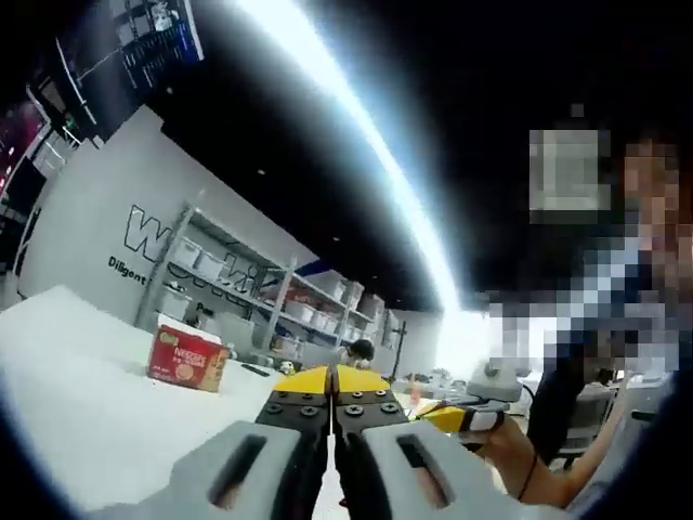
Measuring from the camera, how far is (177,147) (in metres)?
2.08

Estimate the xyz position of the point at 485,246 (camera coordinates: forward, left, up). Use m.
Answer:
(2.697, -2.064, 0.222)

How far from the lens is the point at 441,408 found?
187mm

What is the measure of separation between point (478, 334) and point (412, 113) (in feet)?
15.26

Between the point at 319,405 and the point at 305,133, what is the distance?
7.495ft

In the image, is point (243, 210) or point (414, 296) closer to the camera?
point (243, 210)

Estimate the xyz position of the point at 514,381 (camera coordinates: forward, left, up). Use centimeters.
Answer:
(17.8, -20.8, -14.0)

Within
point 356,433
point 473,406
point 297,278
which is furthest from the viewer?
point 297,278

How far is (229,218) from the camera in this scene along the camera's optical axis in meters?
2.86

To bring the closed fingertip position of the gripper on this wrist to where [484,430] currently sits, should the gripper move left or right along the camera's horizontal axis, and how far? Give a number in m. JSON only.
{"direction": "right", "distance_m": 0.159}

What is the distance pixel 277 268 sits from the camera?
2999 mm

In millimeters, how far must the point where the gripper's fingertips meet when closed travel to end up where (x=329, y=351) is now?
3100

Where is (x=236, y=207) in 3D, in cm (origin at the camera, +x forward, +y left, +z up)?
(295.3, 143.7, 77.9)

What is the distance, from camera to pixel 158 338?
442 millimetres

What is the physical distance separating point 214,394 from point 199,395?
71mm

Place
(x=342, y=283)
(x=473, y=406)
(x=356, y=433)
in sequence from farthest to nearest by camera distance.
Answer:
(x=342, y=283) → (x=473, y=406) → (x=356, y=433)

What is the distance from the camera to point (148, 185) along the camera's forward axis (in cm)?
185.6

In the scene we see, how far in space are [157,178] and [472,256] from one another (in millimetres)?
4408

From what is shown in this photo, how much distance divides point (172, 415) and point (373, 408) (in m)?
0.52

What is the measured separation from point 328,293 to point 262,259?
1.47 m

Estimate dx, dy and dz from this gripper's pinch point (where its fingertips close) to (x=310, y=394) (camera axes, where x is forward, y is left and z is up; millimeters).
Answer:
(-49, 8, 0)

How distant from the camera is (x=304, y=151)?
2152 millimetres

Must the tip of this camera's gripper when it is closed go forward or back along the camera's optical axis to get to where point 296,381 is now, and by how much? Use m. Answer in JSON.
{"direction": "back", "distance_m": 0.039}

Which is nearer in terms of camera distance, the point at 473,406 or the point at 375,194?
the point at 473,406

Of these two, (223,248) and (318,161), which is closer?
(318,161)

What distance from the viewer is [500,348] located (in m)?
3.71

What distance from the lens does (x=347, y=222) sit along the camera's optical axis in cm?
320.4
